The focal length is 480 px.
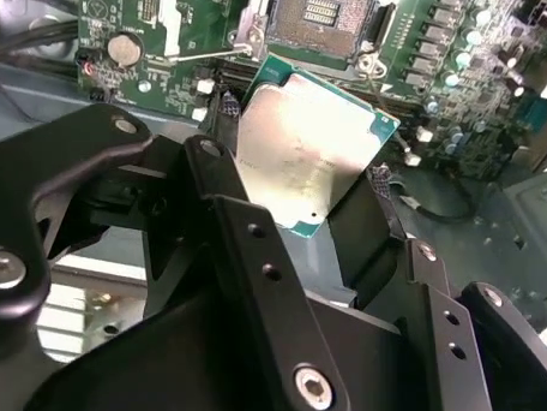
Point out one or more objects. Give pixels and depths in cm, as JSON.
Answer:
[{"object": "cpu", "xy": [312, 150], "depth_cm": 14.7}]

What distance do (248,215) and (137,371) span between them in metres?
0.038

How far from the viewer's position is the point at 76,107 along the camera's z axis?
11.99 inches

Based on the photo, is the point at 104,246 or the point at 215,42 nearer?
the point at 104,246

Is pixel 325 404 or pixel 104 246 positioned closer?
pixel 325 404

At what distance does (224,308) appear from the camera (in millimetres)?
79

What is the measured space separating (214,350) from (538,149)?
1.005 feet

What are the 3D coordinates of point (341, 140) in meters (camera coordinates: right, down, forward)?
(0.021, -0.020, 0.146)

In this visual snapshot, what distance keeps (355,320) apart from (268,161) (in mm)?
69

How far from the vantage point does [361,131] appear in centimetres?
14.5

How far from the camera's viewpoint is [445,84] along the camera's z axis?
30.1 centimetres

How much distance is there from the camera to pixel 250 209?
9.5 cm

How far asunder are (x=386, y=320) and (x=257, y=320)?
0.049 meters

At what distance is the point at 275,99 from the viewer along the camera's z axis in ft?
0.450

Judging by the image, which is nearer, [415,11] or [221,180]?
[221,180]

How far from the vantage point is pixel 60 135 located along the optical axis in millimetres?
92

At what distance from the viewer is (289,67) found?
0.138 metres

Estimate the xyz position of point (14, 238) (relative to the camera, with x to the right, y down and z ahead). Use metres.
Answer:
(-0.037, 0.005, 0.067)
